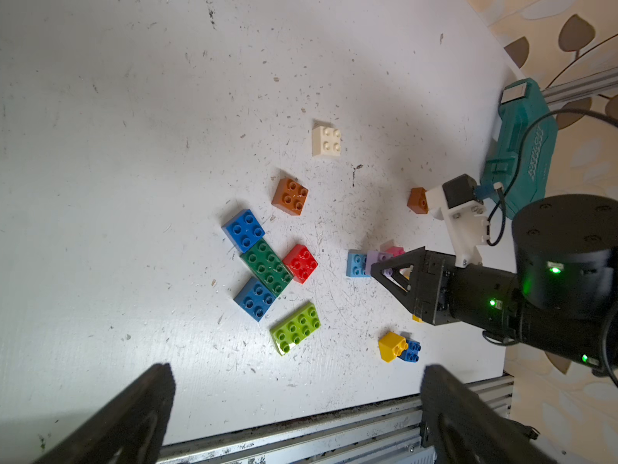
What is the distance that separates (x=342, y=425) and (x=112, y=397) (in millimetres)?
296

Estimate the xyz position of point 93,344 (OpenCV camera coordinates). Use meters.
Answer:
(-0.187, 0.091, 0.214)

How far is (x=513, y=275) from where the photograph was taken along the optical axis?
0.239 metres

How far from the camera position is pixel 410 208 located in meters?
0.440

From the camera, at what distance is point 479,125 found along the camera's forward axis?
0.555 metres

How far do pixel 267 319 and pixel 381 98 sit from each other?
0.339 metres

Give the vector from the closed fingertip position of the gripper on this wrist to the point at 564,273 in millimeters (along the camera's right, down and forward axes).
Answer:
(171, -25, 81)

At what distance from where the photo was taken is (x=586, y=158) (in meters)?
0.678

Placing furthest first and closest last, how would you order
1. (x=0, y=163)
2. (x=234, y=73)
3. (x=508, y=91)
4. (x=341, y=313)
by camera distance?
(x=508, y=91) → (x=341, y=313) → (x=234, y=73) → (x=0, y=163)

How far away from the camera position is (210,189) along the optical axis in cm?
26.2

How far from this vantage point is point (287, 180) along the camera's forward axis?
0.290 meters

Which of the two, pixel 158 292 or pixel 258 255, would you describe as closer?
pixel 158 292

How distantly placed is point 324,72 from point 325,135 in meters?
0.087

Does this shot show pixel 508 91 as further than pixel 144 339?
Yes

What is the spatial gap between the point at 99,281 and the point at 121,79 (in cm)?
16.5

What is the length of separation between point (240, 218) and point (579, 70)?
906 mm

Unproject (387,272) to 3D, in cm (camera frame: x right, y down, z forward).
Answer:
(10.3, 5.1, 34.7)

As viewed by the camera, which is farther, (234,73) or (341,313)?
(341,313)

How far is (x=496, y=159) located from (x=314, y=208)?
44.9 centimetres

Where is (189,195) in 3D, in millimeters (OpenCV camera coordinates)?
(-119, -34, 252)

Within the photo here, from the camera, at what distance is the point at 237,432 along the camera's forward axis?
0.298 meters

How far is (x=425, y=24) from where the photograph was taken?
44.3cm

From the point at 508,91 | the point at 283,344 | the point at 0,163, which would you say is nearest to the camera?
the point at 0,163

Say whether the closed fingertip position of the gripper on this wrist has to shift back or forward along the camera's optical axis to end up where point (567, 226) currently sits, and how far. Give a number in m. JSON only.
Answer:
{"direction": "forward", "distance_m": 0.076}

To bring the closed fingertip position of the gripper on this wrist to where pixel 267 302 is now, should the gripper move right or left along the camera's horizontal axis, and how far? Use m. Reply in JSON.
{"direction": "left", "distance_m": 0.042}

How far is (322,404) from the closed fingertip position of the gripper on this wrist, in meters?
0.313

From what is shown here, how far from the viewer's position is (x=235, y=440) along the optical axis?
11.42 inches
